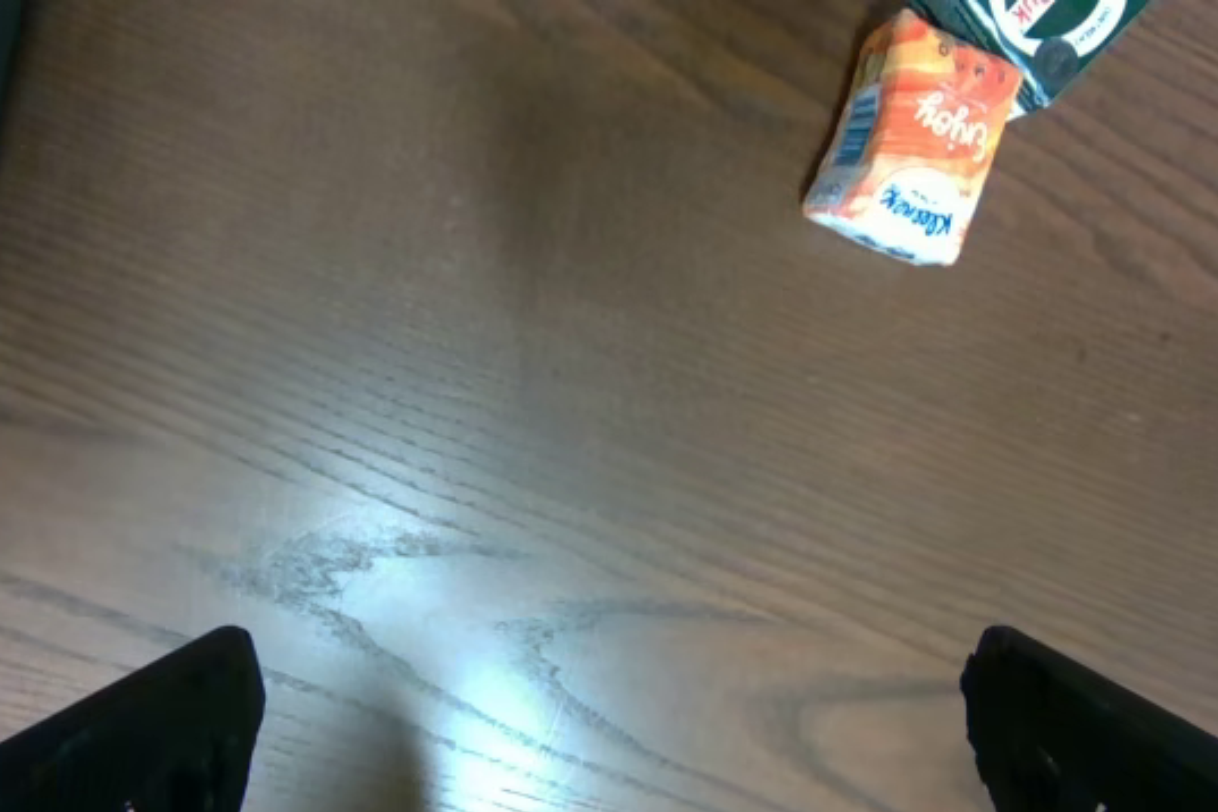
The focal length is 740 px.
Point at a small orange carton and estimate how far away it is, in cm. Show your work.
Location: (897, 191)
Edges: (843, 112), (990, 167)
Span in pixels = sqrt((990 - 843)^2 + (167 - 112)^2) = 157 px
Real span ≈ 5.4 cm
Depth = focal length * real span / span in pixels = 740 * 5.4 / 157 = 25.5 cm
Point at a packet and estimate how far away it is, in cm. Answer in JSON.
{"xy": [1051, 35], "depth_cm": 25.4}
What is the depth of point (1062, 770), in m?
0.08
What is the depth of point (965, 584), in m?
0.32
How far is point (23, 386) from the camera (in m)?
0.25
